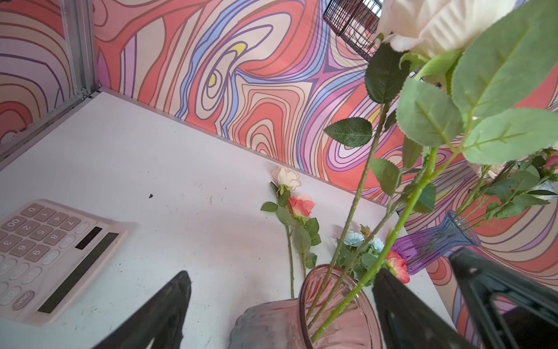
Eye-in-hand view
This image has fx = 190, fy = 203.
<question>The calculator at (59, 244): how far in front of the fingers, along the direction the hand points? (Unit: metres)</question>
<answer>0.136 m</answer>
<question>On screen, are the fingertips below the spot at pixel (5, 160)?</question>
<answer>yes</answer>
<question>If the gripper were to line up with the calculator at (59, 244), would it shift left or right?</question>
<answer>left</answer>
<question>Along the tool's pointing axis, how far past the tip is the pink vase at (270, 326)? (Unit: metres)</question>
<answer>0.072 m</answer>
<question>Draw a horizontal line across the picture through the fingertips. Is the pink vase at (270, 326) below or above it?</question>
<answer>below</answer>
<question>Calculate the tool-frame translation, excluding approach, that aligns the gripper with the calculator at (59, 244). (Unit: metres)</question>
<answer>left 0.298 m, down 0.112 m</answer>
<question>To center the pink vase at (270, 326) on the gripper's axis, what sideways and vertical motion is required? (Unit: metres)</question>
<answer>left 0.011 m, down 0.177 m</answer>
